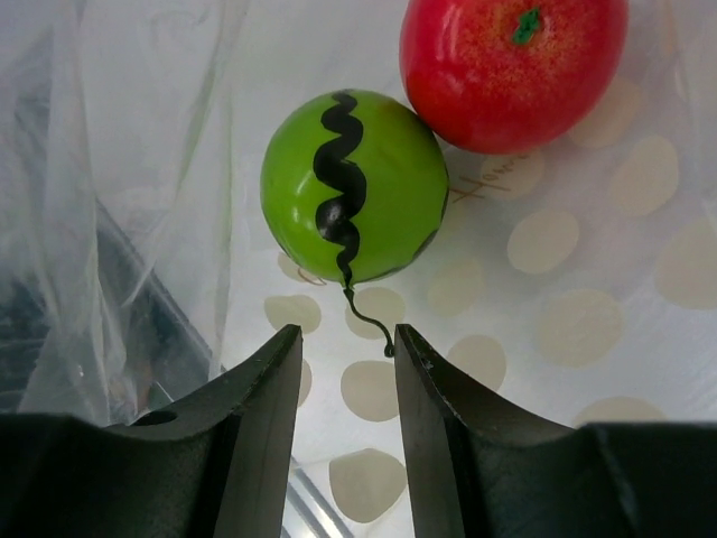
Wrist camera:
Input: I'm trying to figure out how much farther back pixel [99, 128] is than pixel [557, 316]. Any idea? I need it in inches. Return JSON.
Output: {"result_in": 7.5}
Input: Is pixel [115, 30] nearer than 20 in to the camera or not? Return JSON.
Output: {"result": true}
Input: Compute the depth of pixel [397, 187] in camera coordinates. I need it in inches. Return JSON.
Output: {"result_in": 6.1}
Input: What's the distance from my viewpoint to pixel [497, 319]? I need it in inches. Return JSON.
Output: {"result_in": 8.2}
